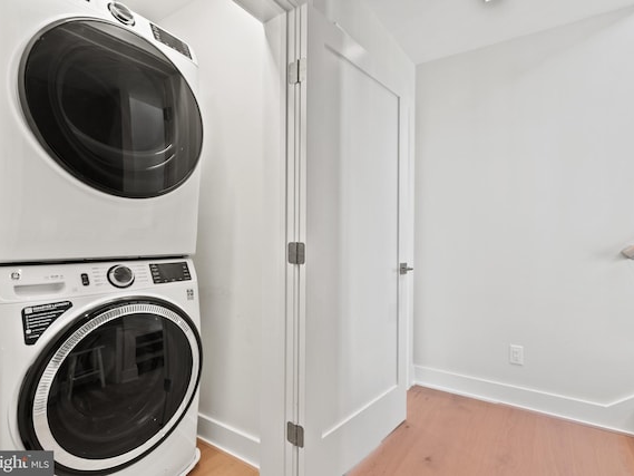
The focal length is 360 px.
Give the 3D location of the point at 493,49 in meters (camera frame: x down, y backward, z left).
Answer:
(-1.26, -2.37, -1.18)

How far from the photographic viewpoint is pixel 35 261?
122 centimetres

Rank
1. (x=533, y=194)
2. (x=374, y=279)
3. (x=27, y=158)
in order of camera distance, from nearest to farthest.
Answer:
(x=27, y=158) < (x=374, y=279) < (x=533, y=194)

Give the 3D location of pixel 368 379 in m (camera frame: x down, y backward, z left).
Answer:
(0.71, -1.81, -0.26)

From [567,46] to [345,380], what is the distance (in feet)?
7.59

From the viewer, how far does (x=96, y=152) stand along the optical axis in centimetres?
131

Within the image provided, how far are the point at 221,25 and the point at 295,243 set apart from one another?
4.18 ft

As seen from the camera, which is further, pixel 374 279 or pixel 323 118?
pixel 374 279

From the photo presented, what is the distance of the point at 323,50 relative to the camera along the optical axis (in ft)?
4.85

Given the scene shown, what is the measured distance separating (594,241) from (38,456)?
267 centimetres

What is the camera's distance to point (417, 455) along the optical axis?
180 centimetres

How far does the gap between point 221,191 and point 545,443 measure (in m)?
2.16

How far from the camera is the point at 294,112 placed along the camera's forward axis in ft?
4.66

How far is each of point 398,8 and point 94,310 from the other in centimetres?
211

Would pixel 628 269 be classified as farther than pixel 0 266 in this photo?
Yes

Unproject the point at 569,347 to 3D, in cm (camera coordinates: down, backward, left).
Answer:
(65, -210, -151)

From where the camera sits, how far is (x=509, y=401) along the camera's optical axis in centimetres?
228

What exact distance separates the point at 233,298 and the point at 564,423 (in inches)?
79.6

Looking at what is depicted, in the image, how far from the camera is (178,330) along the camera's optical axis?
1.54 m

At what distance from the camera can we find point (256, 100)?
1.74 metres

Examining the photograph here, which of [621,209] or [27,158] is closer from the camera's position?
[27,158]

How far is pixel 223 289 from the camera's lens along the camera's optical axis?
1.88 meters

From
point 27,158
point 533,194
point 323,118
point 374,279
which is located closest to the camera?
point 27,158
